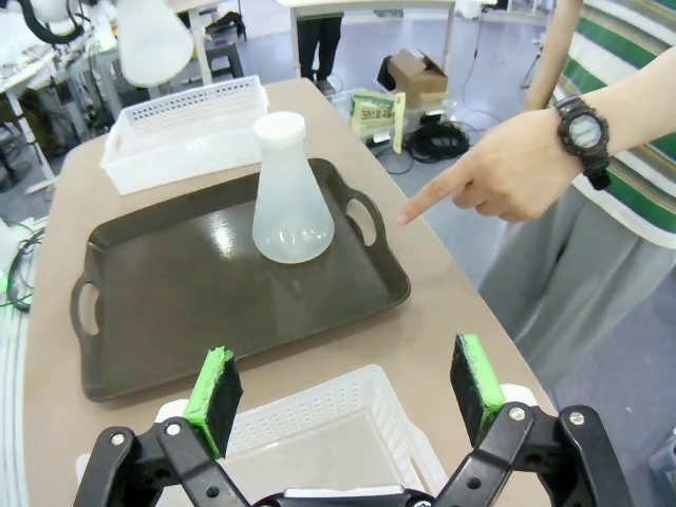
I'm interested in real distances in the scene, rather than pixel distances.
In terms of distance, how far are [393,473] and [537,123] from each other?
32.9cm

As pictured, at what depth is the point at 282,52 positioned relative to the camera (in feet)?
10.580

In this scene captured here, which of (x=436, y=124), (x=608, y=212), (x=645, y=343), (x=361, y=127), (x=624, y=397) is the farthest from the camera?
(x=436, y=124)

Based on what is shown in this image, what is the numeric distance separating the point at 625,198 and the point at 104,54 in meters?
2.374

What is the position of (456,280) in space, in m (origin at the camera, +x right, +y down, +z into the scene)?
(0.144, 0.023, 0.451)

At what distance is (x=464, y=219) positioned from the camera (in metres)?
1.770

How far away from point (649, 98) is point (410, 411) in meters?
0.366

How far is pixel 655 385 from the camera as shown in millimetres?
1105

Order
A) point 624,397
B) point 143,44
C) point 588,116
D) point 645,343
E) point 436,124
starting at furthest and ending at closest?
point 436,124 > point 645,343 > point 624,397 > point 143,44 > point 588,116

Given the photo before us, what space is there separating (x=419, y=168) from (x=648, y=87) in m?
1.839

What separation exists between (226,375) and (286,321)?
0.295 metres

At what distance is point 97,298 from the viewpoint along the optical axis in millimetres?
438

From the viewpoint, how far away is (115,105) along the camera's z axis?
191.2 centimetres

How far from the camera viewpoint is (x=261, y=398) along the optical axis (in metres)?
0.365

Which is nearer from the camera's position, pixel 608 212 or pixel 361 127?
pixel 608 212

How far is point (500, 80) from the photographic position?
9.283ft

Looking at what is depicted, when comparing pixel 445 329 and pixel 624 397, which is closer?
pixel 445 329

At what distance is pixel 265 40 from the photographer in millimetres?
3498

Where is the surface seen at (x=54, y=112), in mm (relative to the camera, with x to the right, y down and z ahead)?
(-2211, -1160, 2210)

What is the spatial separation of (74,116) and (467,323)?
2453 millimetres

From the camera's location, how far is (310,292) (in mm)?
443

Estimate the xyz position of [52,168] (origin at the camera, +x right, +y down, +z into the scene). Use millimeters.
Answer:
(-2114, -688, 2192)

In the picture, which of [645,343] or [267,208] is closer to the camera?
[267,208]
